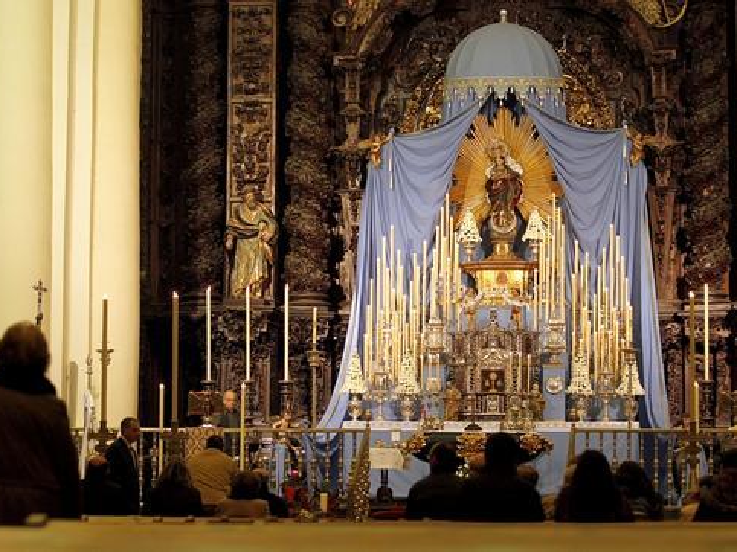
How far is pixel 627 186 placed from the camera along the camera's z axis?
78.0 ft

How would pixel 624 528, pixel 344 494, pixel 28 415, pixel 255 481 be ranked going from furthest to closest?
pixel 344 494 → pixel 255 481 → pixel 28 415 → pixel 624 528

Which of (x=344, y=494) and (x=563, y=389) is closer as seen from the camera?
(x=344, y=494)

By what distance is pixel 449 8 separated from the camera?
26013mm

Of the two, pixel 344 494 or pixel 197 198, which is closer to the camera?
pixel 344 494

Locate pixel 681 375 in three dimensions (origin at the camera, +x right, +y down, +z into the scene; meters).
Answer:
(3.93, 1.26, 24.22)

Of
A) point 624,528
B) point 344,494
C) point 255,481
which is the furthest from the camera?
point 344,494

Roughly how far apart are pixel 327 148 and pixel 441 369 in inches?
167

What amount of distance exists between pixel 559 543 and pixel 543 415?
15.9 metres

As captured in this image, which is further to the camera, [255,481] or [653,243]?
[653,243]

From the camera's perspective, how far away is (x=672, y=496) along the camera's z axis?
20710mm

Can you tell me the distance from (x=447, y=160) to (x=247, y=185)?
276 centimetres

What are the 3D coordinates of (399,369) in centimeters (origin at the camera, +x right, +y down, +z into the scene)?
(36, 109, 2245)

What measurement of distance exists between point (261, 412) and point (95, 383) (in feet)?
11.0

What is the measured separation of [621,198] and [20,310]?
326 inches

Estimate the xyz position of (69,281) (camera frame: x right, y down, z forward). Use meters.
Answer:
(-3.43, 0.06, 22.10)

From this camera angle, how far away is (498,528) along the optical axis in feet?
21.6

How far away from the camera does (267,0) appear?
2524 centimetres

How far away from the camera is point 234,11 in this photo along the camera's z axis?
995 inches

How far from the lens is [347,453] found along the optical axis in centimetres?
2272

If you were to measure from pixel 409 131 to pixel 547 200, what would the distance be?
2.37 m

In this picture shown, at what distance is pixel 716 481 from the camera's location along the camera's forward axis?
11.3 meters

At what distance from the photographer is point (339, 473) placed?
1917 cm
